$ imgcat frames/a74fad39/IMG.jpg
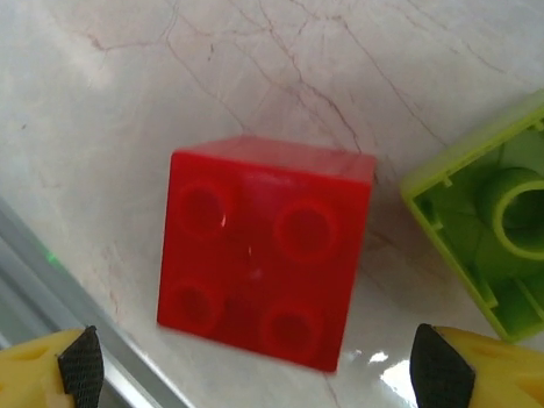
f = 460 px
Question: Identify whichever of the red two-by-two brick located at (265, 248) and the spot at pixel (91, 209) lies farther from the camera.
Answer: It would be the spot at pixel (91, 209).

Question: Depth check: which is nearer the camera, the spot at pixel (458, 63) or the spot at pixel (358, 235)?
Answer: That would be the spot at pixel (358, 235).

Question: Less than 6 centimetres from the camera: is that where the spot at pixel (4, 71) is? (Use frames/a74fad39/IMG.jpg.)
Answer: Nope

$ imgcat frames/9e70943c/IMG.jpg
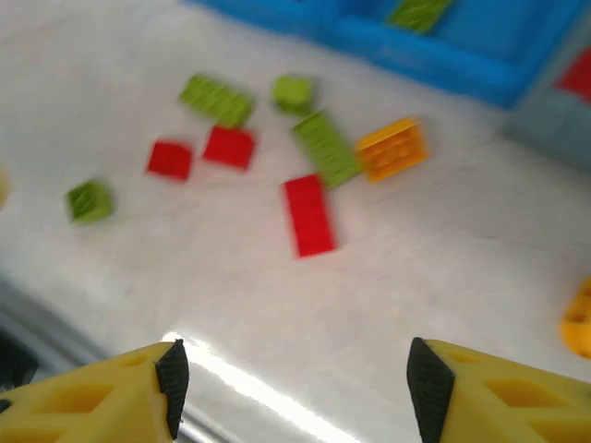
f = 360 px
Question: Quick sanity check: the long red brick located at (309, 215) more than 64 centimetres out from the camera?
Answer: Nope

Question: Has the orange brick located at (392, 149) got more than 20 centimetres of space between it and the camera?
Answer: Yep

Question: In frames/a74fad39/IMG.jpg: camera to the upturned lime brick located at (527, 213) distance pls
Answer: The camera is 9.4 centimetres from the upturned lime brick located at (527, 213).

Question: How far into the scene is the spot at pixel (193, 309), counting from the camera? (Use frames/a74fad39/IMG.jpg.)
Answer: It's roughly 7.4 centimetres from the lens.

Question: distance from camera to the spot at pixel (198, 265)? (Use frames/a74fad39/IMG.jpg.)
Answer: The camera is 7.3 centimetres from the spot at pixel (198, 265).

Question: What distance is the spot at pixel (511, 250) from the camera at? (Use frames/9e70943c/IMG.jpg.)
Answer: Looks like 27.0 centimetres.

